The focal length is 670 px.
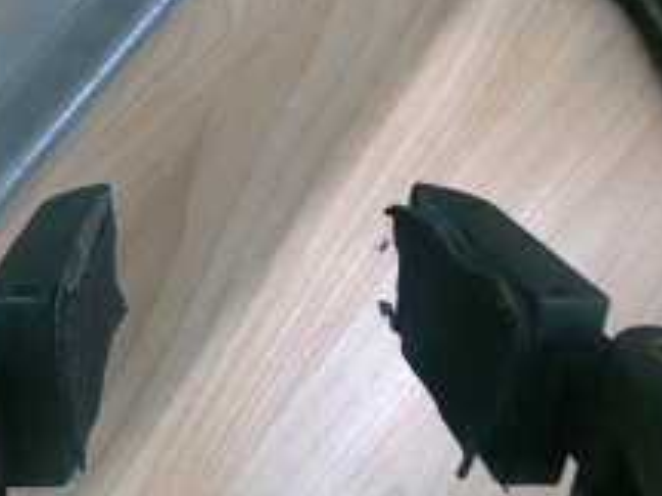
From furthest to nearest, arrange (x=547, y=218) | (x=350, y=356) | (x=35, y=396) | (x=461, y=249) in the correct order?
1. (x=547, y=218)
2. (x=350, y=356)
3. (x=461, y=249)
4. (x=35, y=396)

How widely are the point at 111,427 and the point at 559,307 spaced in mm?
171

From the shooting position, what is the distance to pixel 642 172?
10.79 inches

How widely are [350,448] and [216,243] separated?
0.276 feet

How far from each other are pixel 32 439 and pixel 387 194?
0.184 m

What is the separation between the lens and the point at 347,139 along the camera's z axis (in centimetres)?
24.8

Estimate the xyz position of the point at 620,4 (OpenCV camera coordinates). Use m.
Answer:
(0.111, -0.095, 0.282)

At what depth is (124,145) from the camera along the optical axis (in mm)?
227

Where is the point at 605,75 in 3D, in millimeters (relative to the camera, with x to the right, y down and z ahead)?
(103, -66, 277)

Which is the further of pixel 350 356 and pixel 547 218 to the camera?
pixel 547 218

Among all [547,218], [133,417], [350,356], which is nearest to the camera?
[133,417]

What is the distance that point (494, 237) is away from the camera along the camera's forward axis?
98mm

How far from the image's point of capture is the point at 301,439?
227 millimetres

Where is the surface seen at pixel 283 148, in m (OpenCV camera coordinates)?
(-0.018, -0.036, 0.241)

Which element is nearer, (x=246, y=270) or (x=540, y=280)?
(x=540, y=280)

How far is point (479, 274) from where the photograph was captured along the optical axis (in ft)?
0.300

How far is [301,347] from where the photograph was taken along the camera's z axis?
232 mm

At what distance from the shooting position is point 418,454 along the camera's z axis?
23.6cm

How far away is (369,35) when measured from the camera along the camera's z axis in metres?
0.256

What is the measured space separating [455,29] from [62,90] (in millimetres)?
149

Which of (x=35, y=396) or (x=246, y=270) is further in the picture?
(x=246, y=270)

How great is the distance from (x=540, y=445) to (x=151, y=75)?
0.192 meters

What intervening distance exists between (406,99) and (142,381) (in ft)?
0.460
